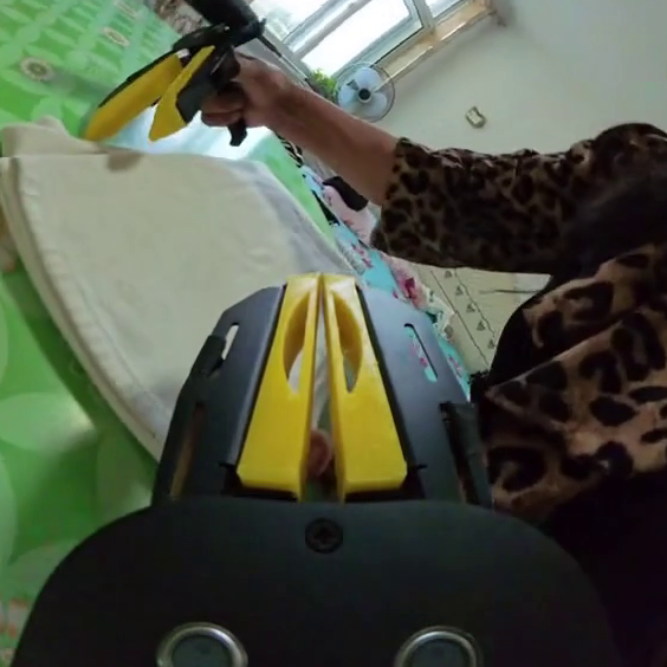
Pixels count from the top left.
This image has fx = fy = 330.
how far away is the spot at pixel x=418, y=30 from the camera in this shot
90.7in

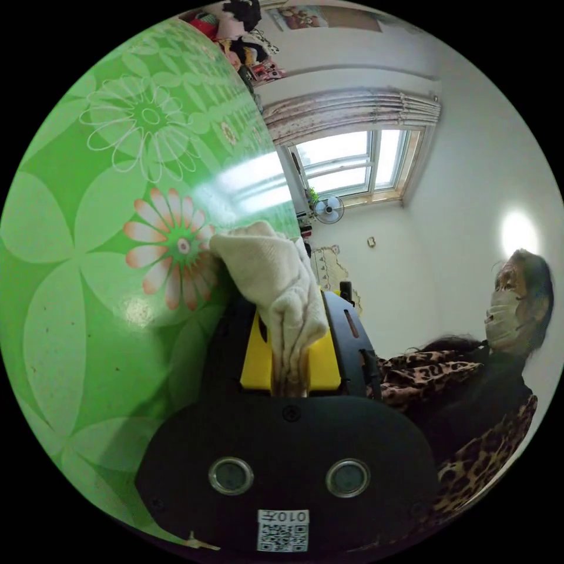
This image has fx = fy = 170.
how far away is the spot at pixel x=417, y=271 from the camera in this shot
101.8in

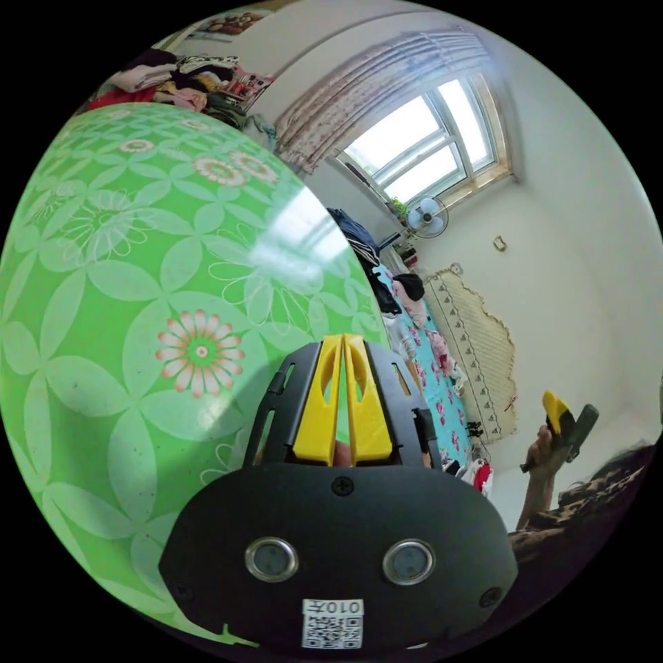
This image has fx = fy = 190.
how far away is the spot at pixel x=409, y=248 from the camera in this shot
104.6in

